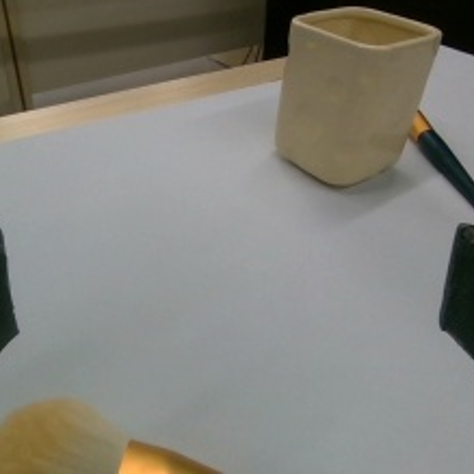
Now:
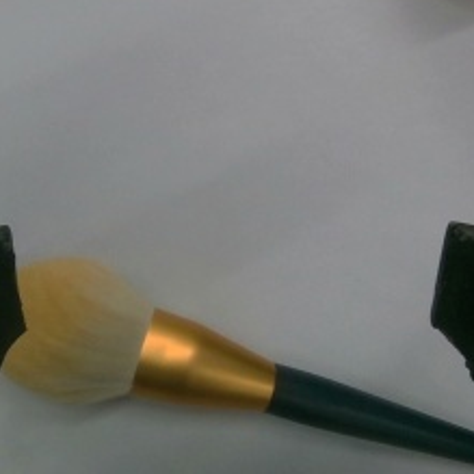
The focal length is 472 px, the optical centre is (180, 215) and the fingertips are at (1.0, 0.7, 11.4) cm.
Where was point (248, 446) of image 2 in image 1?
out of view
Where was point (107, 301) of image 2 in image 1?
[87, 426]
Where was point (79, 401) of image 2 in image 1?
out of view
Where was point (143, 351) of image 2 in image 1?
[121, 471]
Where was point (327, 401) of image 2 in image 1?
out of view
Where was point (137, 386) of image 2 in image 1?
out of view
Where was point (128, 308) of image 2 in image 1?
[107, 433]
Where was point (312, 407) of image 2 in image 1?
out of view
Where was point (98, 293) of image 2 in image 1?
[79, 418]
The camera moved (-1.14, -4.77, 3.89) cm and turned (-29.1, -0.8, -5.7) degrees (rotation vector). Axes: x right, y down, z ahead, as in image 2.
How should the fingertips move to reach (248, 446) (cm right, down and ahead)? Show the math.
Match in image 1: out of view, so can't triangulate
Depth by eye ~ 16.9 cm
Right of the camera = (x - centre x) * depth / focal length = (248 - 180) * 16.9 / 472 = 2.4 cm
Down from the camera = (y - centre y) * depth / focal length = (446 - 215) * 16.9 / 472 = 8.3 cm
Offset = (right, down, depth) - fingertips = (2.4, 8.3, 16.9) - (1.0, 0.7, 11.4) = (1.4, 7.6, 5.5) cm
Between the fingers? no
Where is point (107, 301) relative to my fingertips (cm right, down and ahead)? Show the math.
Match in image 1: (87, 426)
Lens distortion: small
Corrected for the turn = (87, 426) rotated by (29.1, 0.8, 5.7) degrees = (94, 165)
Shift in y = 165 - 301 = -136 px
Pixels from centre = 165 - 215 = -50 px
Depth = (focal length * move down - pixels from centre * move ahead) / shift = (472 * (-4.77) - (-50) * 3.89) / (-136) = (-2251.44 - (-194.5)) / (-136) = -2056.94 / (-136) = 15.1 cm
Right of the camera = (x - centre x) * depth / focal length = (107 - 180) * 15.1 / 472 = -2.3 cm
Down from the camera = (y - centre y) * depth / focal length = (301 - 215) * 15.1 / 472 = 2.8 cm
Offset = (right, down, depth) - fingertips = (-2.3, 2.8, 15.1) - (1.0, 0.7, 11.4) = (-3.3, 2.1, 3.7) cm
Between the fingers? no
